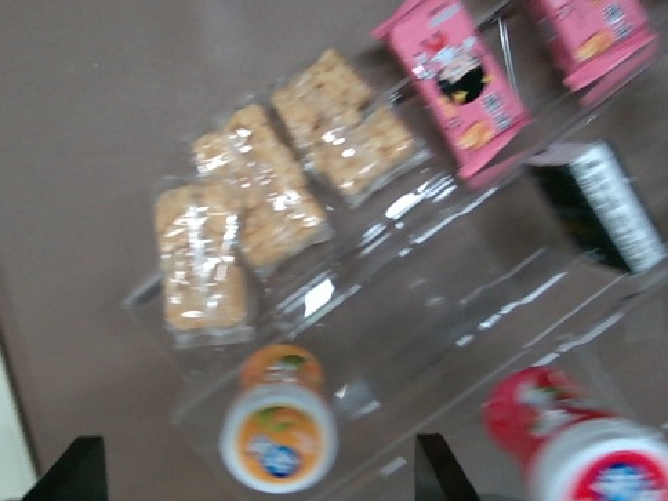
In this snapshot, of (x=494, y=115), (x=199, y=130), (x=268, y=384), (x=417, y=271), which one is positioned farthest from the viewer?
(x=417, y=271)

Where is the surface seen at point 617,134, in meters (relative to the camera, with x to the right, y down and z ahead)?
(0.219, -0.090, 0.426)

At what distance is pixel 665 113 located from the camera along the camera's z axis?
1.398 ft

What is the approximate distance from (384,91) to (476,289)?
0.17 meters

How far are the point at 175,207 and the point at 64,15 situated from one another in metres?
0.17

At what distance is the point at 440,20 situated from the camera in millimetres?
341

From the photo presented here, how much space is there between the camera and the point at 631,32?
35.3 centimetres

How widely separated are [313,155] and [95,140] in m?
0.17

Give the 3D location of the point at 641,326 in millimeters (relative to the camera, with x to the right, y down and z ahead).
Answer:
(251, 62, 449)

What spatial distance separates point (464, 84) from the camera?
34.7 cm

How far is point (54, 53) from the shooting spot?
389 millimetres

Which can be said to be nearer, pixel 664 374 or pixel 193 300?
pixel 193 300

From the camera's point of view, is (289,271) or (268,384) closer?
(268,384)

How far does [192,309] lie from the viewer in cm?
36.4

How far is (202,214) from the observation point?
0.36 metres

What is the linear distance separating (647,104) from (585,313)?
170 mm

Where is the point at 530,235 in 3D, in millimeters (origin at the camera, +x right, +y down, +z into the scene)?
(155, -12, 431)

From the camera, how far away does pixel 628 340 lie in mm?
450

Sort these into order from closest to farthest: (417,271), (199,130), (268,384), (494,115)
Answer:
(268,384)
(494,115)
(199,130)
(417,271)

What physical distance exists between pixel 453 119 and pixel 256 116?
13.4 cm

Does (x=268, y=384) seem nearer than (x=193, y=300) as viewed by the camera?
Yes

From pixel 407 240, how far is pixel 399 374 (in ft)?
0.36

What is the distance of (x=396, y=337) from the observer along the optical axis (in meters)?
0.44
